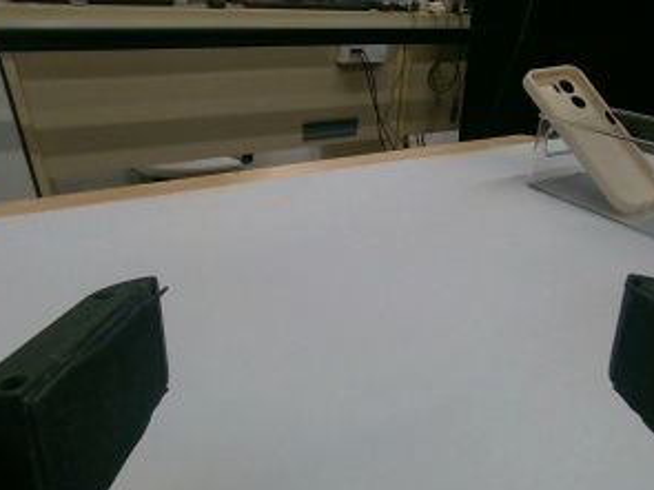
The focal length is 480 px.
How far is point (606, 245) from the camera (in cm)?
37.9
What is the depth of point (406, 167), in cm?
54.2
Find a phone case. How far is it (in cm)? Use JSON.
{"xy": [561, 92], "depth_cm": 49.4}
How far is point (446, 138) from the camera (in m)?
1.87
